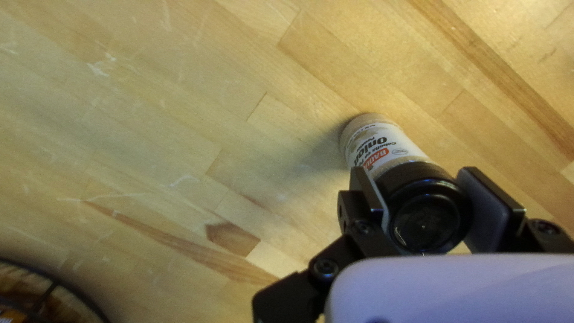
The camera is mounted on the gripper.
Distance between pixel (112, 130) and the spice jar @ (382, 142) please
I need it in centimeters.
Answer: 19.6 cm
Pixel (393, 280) and the spice jar @ (382, 142): which of them is farther from the lens?
Answer: The spice jar @ (382, 142)
How far is pixel (112, 130) from me, looking through this camera? I need it in centimeters.
Answer: 23.8 cm
From the camera, how far is pixel (563, 86)? I need it in centimeters.
Answer: 22.4 cm
